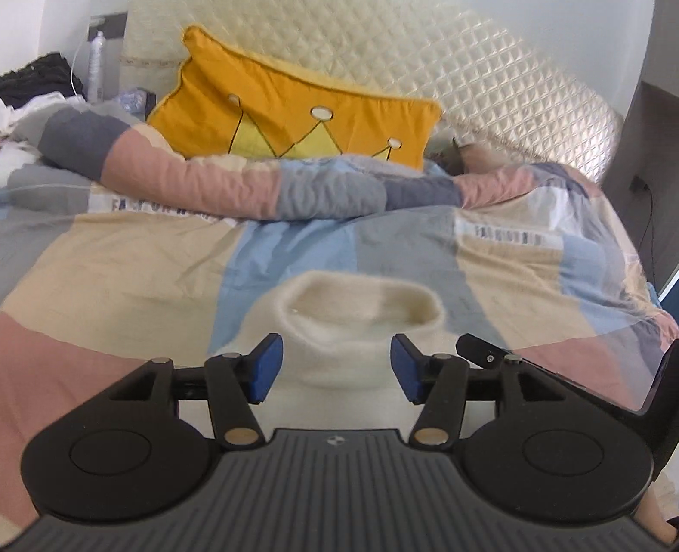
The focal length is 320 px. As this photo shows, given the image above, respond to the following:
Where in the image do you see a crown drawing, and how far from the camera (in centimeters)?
(316, 144), 55.6 centimeters

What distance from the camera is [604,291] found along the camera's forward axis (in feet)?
1.61

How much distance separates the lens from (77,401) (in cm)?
16.5

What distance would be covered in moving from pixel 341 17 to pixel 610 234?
867 millimetres

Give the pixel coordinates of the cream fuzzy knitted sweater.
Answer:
[360,323]

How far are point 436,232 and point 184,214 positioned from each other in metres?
0.33

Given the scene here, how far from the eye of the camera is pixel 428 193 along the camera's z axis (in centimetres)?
49.1

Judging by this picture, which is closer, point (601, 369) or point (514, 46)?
point (601, 369)

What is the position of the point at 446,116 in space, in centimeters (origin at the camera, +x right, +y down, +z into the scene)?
(29.2, -43.4, 77.4)

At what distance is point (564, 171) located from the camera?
748 mm

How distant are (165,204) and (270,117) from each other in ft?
0.99

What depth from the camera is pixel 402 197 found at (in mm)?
466

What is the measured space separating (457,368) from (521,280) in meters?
0.42

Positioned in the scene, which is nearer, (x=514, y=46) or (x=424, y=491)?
(x=424, y=491)

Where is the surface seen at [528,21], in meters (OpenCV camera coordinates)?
(0.622, -0.829, 0.671)

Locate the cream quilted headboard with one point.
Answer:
(489,95)

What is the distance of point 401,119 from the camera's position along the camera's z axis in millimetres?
644

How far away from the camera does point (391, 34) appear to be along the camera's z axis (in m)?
0.64

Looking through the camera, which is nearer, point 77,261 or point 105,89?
point 77,261

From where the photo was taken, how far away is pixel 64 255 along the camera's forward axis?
250mm
